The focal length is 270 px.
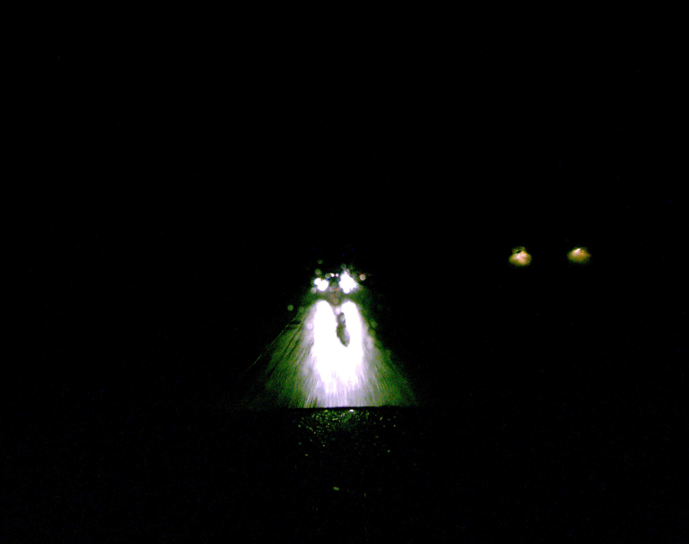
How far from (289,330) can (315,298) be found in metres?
8.77

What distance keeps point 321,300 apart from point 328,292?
64cm

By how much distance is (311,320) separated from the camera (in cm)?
933

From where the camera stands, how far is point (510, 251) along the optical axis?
70.5 m

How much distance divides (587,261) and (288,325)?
294ft

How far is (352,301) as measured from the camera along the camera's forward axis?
14.7m

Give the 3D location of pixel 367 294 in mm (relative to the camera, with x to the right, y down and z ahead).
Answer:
(1556, 1580, 18360)

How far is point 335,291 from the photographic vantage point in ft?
51.4

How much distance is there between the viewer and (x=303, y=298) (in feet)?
54.4

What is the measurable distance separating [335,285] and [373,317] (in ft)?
24.7

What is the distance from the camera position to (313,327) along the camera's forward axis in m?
8.13

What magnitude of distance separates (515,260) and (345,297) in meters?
69.5

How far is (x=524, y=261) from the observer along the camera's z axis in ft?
232

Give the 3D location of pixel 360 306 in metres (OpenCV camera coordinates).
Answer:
(0.73, 1.62, 12.50)

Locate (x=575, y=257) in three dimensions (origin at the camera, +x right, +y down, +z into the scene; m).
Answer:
(59.38, -3.71, 70.69)

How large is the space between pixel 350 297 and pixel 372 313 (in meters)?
6.60

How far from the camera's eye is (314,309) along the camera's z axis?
1176cm

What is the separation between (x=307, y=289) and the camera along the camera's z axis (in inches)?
983
